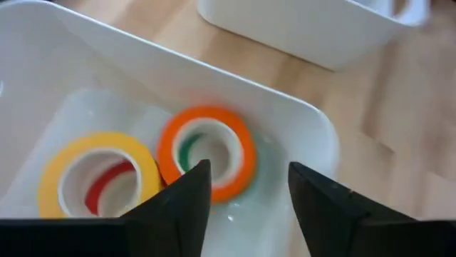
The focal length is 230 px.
Q: Sideways move to line up with the tape rolls near (207, 153), please.
(1) left by 0.028 meters
(2) right by 0.028 meters
A: 1
Q: Depth of the tape rolls near (207, 153) from the viewer?
(1) 0.103 meters
(2) 0.183 meters
(3) 0.323 meters
(4) 0.058 meters
A: 2
